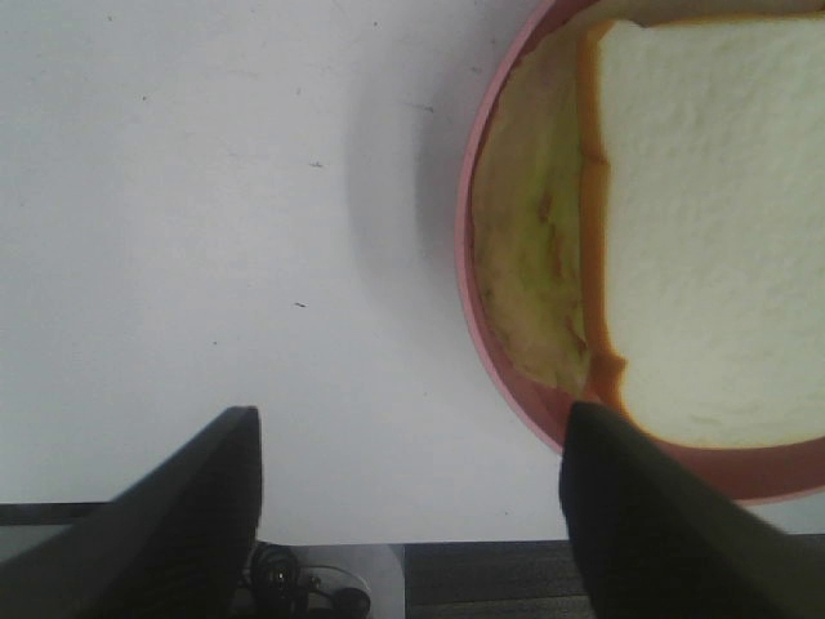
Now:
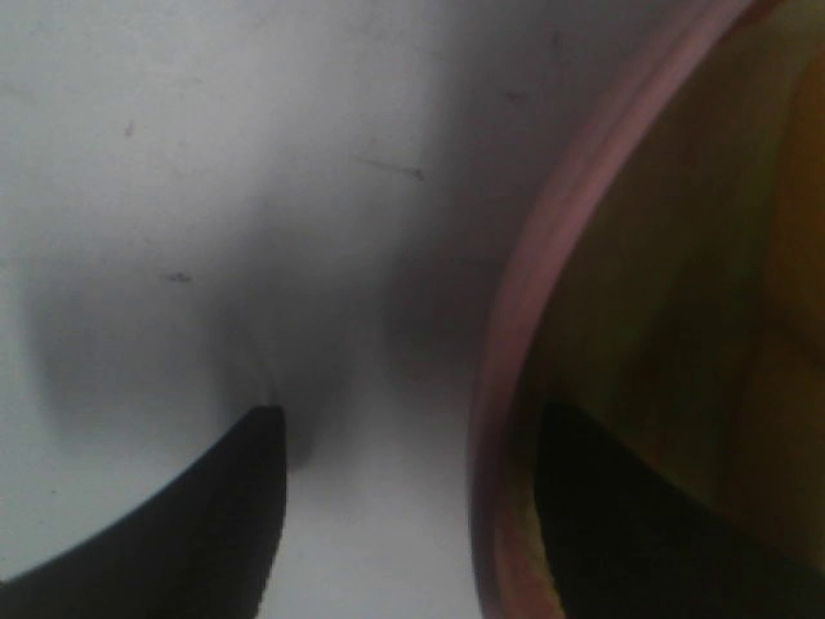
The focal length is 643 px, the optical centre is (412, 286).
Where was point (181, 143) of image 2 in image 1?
[320, 96]
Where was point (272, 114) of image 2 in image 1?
[362, 81]
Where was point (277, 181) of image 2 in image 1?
[363, 114]
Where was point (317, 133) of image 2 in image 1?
[382, 90]
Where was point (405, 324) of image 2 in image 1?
[427, 190]
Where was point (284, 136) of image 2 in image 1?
[367, 91]
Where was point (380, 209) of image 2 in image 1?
[413, 127]
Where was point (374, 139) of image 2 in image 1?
[409, 92]
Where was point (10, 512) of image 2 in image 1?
[227, 295]
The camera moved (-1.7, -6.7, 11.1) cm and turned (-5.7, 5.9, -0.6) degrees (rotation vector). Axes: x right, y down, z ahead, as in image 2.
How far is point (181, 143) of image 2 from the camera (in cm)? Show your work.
In image 1: (320, 96)
Lens distortion: small
Corrected for the turn = (320, 96) rotated by (5.7, -5.9, 0.6) degrees = (249, 18)
Shift in y = 18 − 143 = -125 px
Pixels from centre = 18 − 286 = -268 px
Depth = (focal length × move down − pixels from centre × move ahead) / shift = (643 × (-6.7) − (-268) × 11.1) / (-125) = (-4308.1 − (-2974.8)) / (-125) = -1333.3 / (-125) = 10.7 cm
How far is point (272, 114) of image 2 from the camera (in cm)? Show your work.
In image 1: (362, 81)
Lens distortion: small
Corrected for the turn = (362, 81) rotated by (5.7, -5.9, 0.6) degrees = (294, 4)
Shift in y = 4 − 114 = -110 px
Pixels from centre = 4 − 286 = -282 px
Depth = (focal length × move down − pixels from centre × move ahead) / shift = (643 × (-6.7) − (-282) × 11.1) / (-110) = (-4308.1 − (-3130.2)) / (-110) = -1177.9 / (-110) = 10.7 cm
